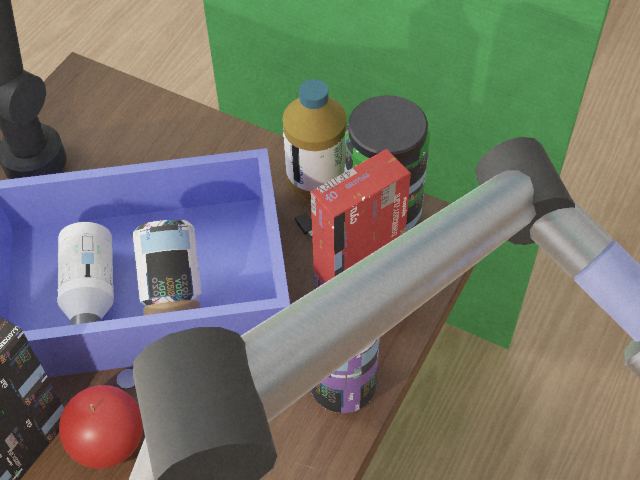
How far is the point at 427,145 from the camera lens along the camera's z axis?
97.8cm

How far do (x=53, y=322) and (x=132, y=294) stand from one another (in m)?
0.085

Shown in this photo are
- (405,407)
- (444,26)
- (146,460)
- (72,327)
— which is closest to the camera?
(146,460)

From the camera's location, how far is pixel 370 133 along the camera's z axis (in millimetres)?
963

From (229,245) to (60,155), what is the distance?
228 millimetres

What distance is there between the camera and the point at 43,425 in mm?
910

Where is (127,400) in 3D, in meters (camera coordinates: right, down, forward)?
(-0.177, 0.148, 0.899)

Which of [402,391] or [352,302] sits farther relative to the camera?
[402,391]

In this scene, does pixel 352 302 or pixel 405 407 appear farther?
pixel 405 407

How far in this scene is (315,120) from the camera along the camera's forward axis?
3.322ft

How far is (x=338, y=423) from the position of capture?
0.944 meters

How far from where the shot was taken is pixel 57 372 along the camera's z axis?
0.972m

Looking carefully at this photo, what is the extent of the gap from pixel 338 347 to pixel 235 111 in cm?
124.3

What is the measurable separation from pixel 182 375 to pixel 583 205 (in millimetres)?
1732

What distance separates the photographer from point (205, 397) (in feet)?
1.400

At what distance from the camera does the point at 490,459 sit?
1.729 m

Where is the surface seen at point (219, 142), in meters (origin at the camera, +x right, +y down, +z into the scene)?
(-0.119, -0.115, 1.152)

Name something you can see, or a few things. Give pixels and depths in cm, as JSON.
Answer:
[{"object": "bottle", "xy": [85, 272], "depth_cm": 98.0}, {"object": "box", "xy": [358, 214], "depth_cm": 89.8}]
